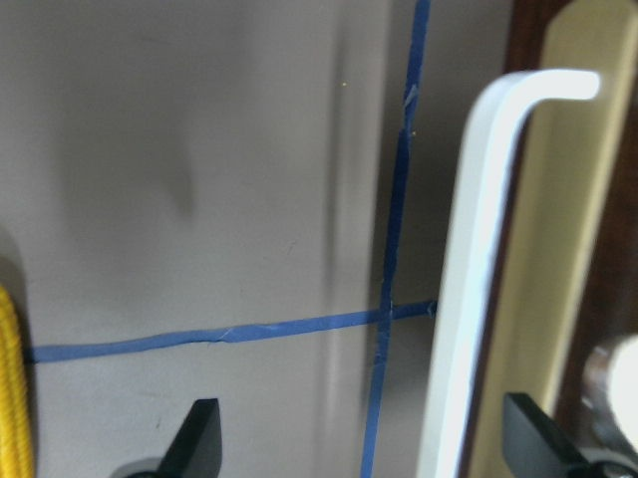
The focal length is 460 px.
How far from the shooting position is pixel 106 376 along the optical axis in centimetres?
25.1

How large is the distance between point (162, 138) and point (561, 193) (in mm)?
179

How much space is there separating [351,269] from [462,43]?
15.5cm

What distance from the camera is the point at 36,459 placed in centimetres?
24.8

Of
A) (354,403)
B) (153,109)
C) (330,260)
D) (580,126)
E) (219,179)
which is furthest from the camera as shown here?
(354,403)

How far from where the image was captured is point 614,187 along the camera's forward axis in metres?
0.163

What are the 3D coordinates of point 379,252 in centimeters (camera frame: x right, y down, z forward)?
(3.7, 0.7, 30.0)

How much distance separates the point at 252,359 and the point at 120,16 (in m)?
0.197

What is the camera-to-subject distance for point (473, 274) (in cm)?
13.4

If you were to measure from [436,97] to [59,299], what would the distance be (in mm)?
240

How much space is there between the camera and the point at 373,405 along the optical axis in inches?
13.19

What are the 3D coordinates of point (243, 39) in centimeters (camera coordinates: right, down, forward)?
(-3.9, -10.1, 23.1)

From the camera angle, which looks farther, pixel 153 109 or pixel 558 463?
pixel 153 109

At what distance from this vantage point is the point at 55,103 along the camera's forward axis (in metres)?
0.206

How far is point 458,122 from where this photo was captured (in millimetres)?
297

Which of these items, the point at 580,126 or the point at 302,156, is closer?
the point at 580,126

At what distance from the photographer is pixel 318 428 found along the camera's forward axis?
0.321 meters

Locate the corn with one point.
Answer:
(8, 399)
